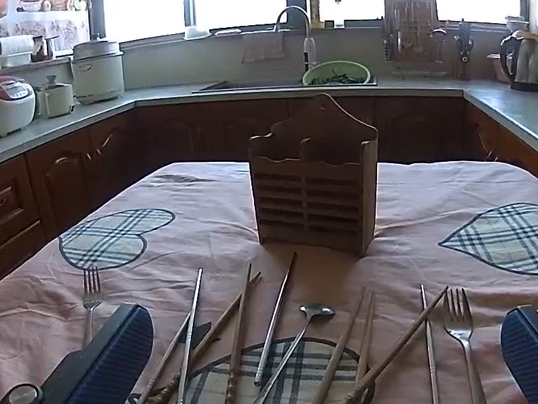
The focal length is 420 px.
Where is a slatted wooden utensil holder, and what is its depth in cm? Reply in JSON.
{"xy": [314, 168], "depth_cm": 49.5}
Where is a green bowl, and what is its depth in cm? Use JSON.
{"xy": [336, 73], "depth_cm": 199.6}
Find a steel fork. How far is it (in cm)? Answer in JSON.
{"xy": [457, 309], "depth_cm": 39.3}
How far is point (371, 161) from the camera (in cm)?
48.9
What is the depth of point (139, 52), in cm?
221.7
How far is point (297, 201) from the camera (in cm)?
51.9
